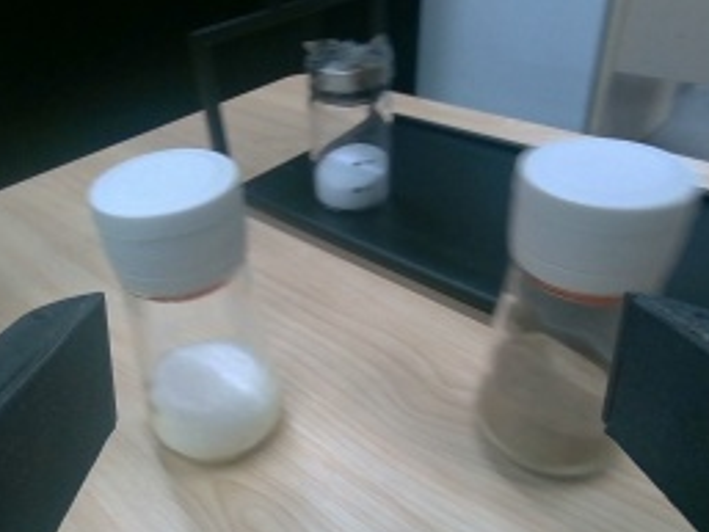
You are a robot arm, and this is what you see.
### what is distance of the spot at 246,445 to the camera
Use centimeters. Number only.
27.8

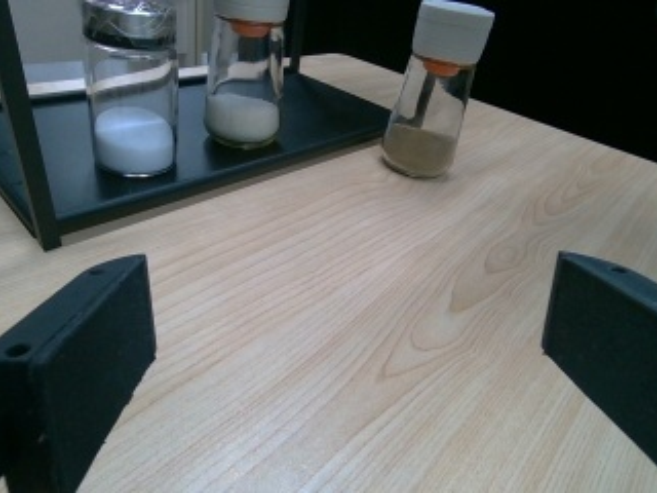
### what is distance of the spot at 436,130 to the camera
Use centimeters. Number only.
38.0

